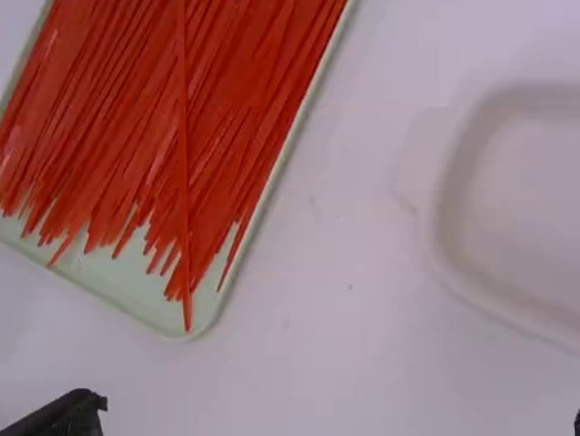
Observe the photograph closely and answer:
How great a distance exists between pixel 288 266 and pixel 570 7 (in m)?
0.254

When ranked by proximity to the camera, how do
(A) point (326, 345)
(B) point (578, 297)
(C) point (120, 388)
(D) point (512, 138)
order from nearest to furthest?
(B) point (578, 297)
(D) point (512, 138)
(A) point (326, 345)
(C) point (120, 388)

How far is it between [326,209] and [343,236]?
0.023 m

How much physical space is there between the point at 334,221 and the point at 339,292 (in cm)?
4.8

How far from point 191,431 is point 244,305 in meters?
0.096

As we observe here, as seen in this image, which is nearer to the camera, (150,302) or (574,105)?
(574,105)

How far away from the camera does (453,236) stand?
1.002 feet

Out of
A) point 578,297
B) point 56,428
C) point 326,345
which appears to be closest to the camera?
point 56,428

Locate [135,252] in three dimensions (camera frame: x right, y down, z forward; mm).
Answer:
(-116, 26, 395)

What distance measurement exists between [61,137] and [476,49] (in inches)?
12.90

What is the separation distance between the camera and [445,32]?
34.0cm

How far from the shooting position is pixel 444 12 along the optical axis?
1.125 ft

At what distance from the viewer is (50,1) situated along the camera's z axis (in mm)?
459

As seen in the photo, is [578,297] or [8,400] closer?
[578,297]

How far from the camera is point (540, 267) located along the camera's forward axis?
293mm

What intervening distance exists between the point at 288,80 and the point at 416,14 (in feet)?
0.334

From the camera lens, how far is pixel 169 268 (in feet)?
1.255

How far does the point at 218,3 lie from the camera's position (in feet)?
1.284

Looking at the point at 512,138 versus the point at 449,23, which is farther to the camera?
the point at 449,23

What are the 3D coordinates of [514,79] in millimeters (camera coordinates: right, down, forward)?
(130, -80, 281)

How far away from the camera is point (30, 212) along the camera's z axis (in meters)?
0.433

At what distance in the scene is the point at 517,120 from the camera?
0.307 metres

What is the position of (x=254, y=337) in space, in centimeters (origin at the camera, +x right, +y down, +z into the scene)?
(-2.4, 8.3, 35.3)
